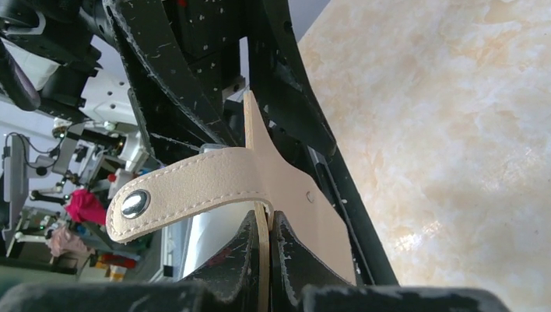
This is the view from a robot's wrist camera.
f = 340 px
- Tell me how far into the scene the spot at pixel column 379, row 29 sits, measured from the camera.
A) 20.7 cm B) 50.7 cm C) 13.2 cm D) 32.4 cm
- B
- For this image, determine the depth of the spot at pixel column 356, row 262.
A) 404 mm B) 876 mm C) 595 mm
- A
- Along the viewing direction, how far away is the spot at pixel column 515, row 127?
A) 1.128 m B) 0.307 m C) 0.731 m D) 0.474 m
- B
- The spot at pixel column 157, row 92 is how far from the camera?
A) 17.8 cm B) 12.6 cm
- A
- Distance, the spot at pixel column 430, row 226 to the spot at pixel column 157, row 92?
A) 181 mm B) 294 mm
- B
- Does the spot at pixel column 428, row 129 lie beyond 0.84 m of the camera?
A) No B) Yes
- A
